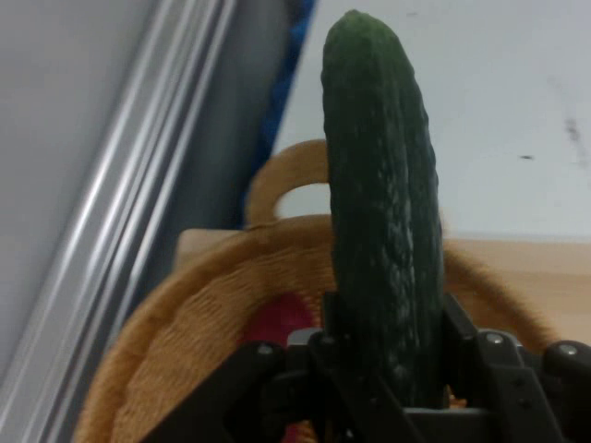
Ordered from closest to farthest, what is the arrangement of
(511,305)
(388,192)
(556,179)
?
(388,192) < (511,305) < (556,179)

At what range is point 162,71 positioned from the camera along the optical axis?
46.1cm

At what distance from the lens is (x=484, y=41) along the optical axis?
45.1cm

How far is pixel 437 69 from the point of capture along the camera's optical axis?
1.481ft

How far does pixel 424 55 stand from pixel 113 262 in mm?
297

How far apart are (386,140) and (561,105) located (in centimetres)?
32.4

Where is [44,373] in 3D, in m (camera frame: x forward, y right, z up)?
(0.394, -0.175, -0.107)

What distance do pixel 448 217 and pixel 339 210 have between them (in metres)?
0.270

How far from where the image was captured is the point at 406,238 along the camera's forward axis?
5.66 inches

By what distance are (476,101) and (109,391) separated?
327 millimetres

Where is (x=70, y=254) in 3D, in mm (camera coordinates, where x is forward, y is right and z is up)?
(409, -164, -24)

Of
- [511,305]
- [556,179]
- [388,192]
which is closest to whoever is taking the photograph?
[388,192]

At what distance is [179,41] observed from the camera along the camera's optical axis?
1.545 ft

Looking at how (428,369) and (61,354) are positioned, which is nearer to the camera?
(428,369)

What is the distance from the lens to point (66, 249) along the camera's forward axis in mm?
409

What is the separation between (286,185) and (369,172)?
0.616 feet

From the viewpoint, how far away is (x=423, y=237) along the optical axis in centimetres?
14.7

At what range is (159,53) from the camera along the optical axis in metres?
0.464

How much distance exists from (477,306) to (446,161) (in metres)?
0.153

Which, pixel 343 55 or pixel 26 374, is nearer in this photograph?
pixel 343 55

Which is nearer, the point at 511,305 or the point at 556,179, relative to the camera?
the point at 511,305

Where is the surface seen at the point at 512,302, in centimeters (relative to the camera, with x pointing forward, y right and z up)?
(28.3, 10.9, -4.1)

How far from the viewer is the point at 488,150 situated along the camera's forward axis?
0.412 m
